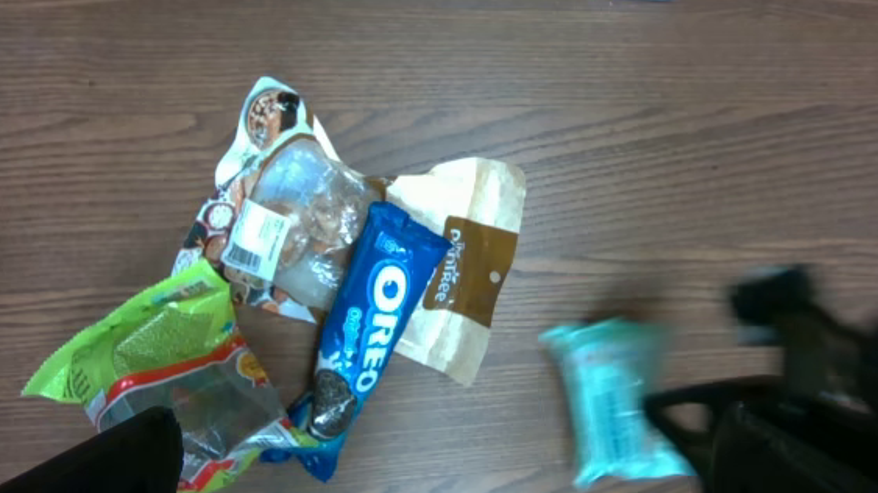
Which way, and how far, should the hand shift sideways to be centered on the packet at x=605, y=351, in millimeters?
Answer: The side offset from the fingertips to the packet at x=605, y=351 works out to 126 millimeters to the right.
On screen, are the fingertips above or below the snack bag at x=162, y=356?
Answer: In the picture, the fingertips are below the snack bag at x=162, y=356.
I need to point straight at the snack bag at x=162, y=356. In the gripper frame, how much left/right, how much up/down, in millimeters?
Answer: To line the gripper up with the snack bag at x=162, y=356 in its own frame, it should move 171 millimeters to the left and 119 millimeters down.
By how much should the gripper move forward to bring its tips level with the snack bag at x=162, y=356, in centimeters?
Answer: The remaining forward travel before the fingers are even with the snack bag at x=162, y=356 is 18.2 centimeters.
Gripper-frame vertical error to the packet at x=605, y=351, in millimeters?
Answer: The up/down offset of the packet at x=605, y=351 from the tool axis, in the gripper's frame, is 160 millimeters down.
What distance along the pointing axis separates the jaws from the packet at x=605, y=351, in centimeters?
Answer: The forward distance from the fingertips along the approach axis to the packet at x=605, y=351 is 24.4 centimeters.
